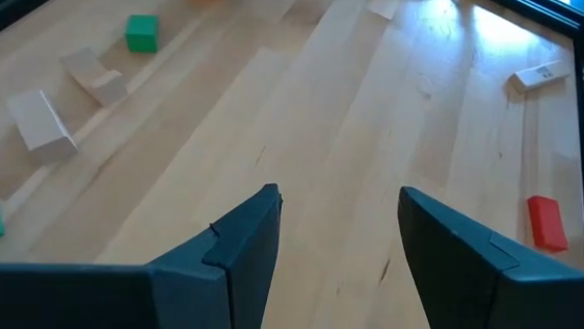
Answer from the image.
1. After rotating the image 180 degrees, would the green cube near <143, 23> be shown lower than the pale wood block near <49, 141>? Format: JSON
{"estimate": "yes"}
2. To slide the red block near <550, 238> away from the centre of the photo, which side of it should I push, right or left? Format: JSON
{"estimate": "left"}
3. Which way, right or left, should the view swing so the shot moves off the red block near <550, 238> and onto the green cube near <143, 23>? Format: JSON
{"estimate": "left"}
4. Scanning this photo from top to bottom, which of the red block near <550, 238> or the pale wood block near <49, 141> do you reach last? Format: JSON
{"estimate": "the red block"}
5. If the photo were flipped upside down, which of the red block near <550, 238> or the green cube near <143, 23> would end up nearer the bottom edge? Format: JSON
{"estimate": "the green cube"}
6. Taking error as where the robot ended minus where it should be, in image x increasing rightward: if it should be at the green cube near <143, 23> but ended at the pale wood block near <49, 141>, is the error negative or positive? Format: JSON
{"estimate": "negative"}
